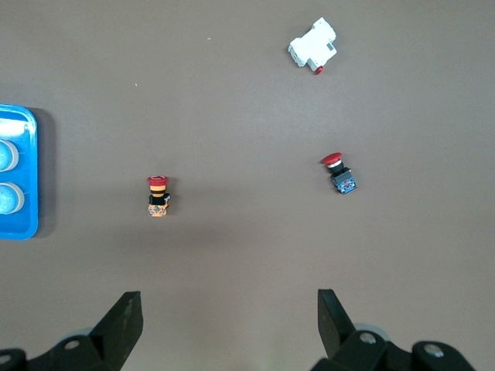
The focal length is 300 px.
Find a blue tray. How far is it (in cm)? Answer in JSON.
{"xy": [18, 121], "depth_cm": 58.6}
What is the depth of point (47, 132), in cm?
59.2
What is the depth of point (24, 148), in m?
0.593
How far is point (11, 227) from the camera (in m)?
0.608
